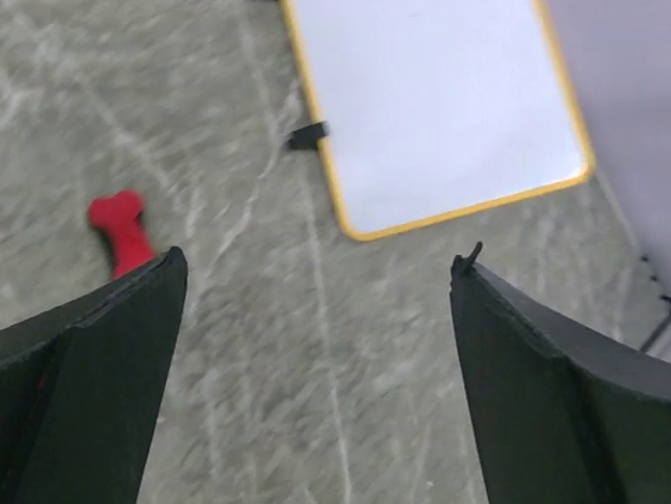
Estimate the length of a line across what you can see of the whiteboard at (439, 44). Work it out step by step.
Real size ≈ 21.1 cm
Edge pixels: (304, 83), (545, 15)
Size in the image = √((545 − 304)² + (83 − 15)²) = 250 px
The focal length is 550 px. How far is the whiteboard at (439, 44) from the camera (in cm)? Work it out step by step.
Depth = focal length × real size / size in the image = 550 × 21.1 / 250 = 46.4 cm
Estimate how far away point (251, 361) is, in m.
0.43
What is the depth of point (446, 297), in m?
0.54
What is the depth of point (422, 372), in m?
0.51
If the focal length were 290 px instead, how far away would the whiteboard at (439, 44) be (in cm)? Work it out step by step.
Depth = focal length × real size / size in the image = 290 × 21.1 / 250 = 24.5 cm
